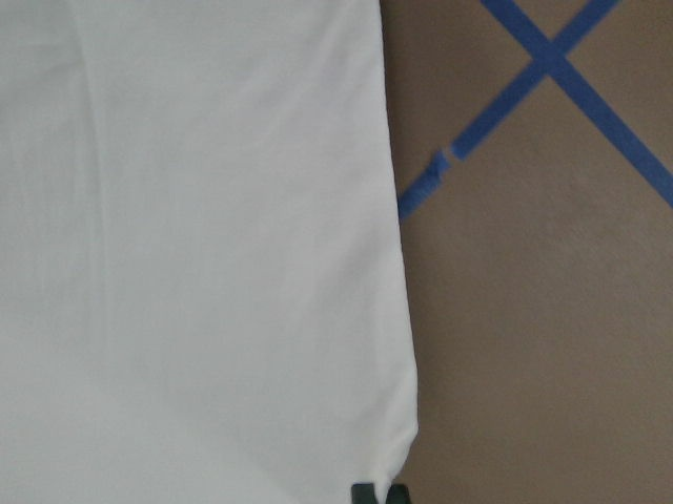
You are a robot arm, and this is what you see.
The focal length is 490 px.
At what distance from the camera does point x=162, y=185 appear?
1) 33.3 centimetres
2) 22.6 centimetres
2) 22.6 centimetres
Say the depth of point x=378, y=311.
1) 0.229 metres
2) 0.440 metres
1) 0.229 metres
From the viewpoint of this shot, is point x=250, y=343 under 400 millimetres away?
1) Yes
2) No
1) Yes
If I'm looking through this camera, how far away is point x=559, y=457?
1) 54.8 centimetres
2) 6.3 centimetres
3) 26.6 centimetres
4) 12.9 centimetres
3) 26.6 centimetres
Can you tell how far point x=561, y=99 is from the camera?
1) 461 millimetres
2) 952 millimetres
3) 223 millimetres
3) 223 millimetres
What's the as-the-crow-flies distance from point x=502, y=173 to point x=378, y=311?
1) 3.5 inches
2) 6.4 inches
1) 3.5 inches
